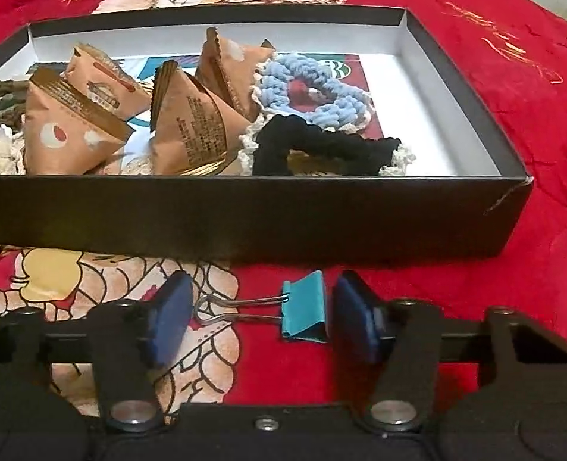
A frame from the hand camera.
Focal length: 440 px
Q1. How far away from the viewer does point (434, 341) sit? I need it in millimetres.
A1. 81 mm.

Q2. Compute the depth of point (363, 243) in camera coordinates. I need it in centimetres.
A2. 16.9 cm.

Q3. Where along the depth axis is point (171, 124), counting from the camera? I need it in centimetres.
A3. 18.9 cm.

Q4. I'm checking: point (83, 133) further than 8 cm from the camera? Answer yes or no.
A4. Yes.

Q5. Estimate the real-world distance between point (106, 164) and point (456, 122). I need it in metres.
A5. 0.187 m.

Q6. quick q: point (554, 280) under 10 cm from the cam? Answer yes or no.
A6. No.

